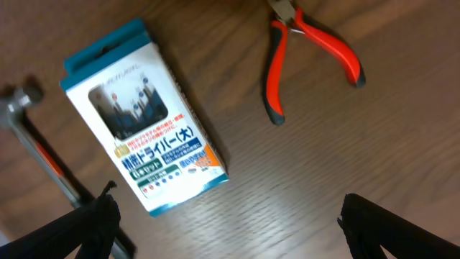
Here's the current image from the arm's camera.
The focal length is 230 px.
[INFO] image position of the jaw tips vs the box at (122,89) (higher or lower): Lower.
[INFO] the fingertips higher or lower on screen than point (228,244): Higher.
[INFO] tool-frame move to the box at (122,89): Left: 84 millimetres / up: 23 millimetres / forward: 107 millimetres.
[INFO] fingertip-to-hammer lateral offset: Left: 157 millimetres.
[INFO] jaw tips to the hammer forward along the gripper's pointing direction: 100 millimetres.
